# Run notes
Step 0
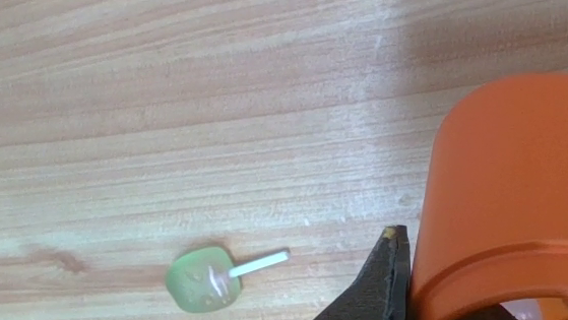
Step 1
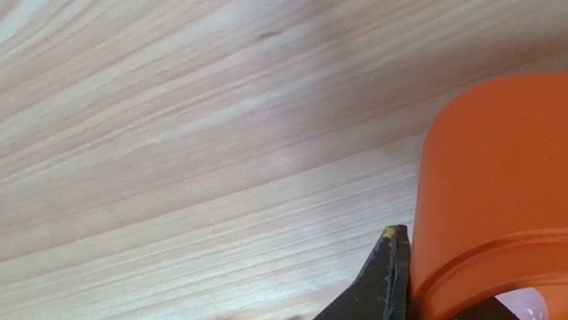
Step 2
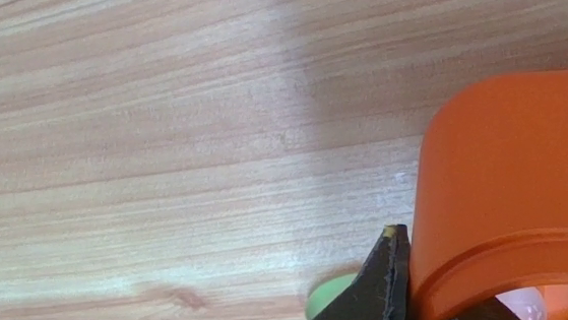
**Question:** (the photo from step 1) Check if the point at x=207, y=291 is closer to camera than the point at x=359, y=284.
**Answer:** No.

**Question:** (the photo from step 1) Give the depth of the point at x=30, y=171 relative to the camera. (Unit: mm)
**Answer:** 195 millimeters or so.

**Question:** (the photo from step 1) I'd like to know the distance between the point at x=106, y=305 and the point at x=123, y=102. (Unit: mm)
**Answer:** ~67 millimeters

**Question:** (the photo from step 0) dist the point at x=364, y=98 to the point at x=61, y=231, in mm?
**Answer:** Close to 114 millimeters.

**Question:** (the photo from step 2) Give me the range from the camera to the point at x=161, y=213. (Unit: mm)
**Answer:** It's 203 millimeters away.

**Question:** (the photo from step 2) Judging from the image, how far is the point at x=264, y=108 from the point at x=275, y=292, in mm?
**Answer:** Looks like 59 millimeters.

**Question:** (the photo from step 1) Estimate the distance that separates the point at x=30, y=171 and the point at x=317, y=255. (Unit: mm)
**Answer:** Estimated: 80 millimeters.

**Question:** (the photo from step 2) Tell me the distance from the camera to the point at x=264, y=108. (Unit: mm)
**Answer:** Somewhere near 183 millimeters.

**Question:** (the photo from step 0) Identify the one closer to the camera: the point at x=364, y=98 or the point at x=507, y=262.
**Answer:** The point at x=507, y=262.

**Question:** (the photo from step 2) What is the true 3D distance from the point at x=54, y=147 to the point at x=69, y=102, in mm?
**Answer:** Looks like 15 millimeters.

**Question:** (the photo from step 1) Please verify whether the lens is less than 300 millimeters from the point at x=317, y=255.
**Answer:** Yes.

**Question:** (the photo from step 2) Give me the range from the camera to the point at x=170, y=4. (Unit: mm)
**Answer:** Roughly 177 millimeters.

